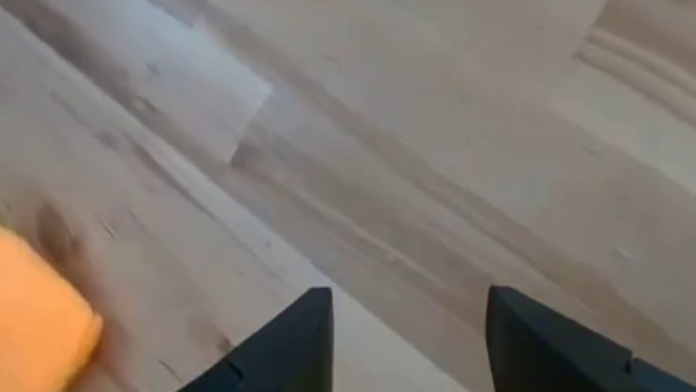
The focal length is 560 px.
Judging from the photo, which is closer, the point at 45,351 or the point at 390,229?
the point at 390,229

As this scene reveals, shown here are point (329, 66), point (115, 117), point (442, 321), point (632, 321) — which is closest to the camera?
point (632, 321)

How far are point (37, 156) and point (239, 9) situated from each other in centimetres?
12.2

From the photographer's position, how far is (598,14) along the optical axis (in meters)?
0.175

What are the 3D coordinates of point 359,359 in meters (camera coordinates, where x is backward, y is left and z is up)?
(-0.195, -0.004, -0.057)

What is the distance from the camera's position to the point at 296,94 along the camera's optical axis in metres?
0.215

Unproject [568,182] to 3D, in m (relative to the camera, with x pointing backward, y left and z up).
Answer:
(-0.174, -0.069, 0.004)

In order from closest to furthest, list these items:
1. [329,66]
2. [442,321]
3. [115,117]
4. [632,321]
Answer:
[632,321] < [442,321] < [329,66] < [115,117]

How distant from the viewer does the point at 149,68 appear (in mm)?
245

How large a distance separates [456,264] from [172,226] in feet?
0.387

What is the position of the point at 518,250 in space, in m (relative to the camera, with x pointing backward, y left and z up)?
(-0.178, -0.055, -0.017)

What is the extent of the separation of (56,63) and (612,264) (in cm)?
25.3

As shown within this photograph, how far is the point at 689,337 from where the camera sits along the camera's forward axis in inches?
6.15

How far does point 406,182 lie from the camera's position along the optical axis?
19.5cm

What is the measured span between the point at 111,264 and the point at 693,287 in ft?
0.716

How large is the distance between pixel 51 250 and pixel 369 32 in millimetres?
173

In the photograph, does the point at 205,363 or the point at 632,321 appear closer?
the point at 632,321

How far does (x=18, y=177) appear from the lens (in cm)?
27.0

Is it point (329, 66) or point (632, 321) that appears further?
point (329, 66)

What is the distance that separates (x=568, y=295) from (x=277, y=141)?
11.7cm

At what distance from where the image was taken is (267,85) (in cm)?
22.1

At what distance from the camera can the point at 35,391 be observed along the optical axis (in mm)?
220

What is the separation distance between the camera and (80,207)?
0.253 metres
